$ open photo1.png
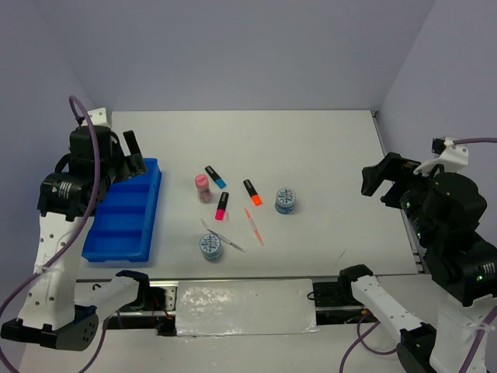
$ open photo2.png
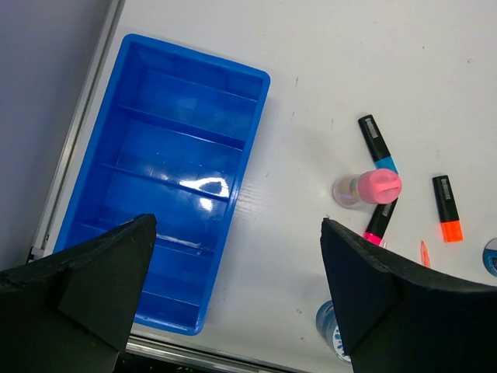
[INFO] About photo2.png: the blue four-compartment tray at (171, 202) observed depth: 0.458 m
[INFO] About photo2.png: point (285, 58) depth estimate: 0.490 m
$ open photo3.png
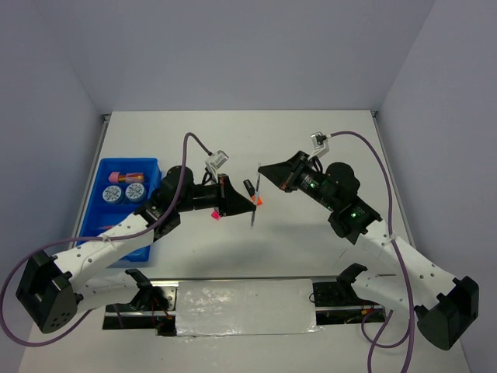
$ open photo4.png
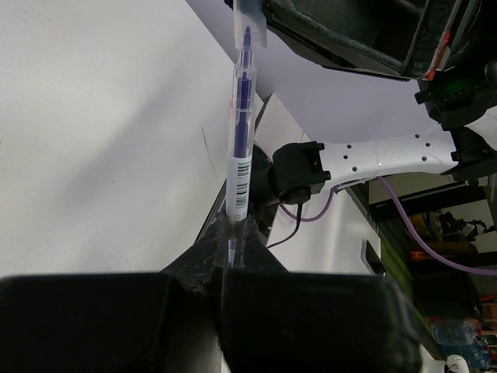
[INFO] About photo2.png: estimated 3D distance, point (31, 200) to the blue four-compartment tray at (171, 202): 0.210 m
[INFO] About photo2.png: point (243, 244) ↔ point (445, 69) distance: 0.441 m
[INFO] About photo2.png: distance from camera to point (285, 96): 0.485 m
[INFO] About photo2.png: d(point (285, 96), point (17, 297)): 0.468 m
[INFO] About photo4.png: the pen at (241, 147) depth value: 0.115 m
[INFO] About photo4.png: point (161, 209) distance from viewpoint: 0.406 m
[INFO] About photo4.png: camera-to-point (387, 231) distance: 3.730 m
